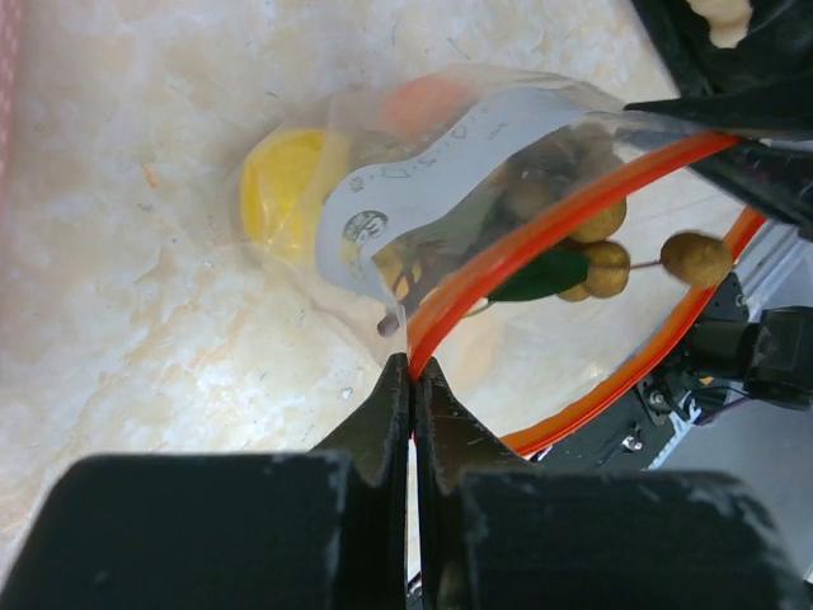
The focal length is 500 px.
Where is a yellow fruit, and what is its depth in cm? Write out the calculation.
Pixel: (699, 259)
Opposite edges: (685, 281), (707, 236)
Span in the image = √((707 − 685)² + (281 − 236)²) = 50 px
Physical span ≈ 1.8 cm
Depth = focal length × physical span / span in the image = 500 × 1.8 / 50 = 18.0 cm
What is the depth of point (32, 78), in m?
0.257
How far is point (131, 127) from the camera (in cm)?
28.1
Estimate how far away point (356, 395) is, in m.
0.362
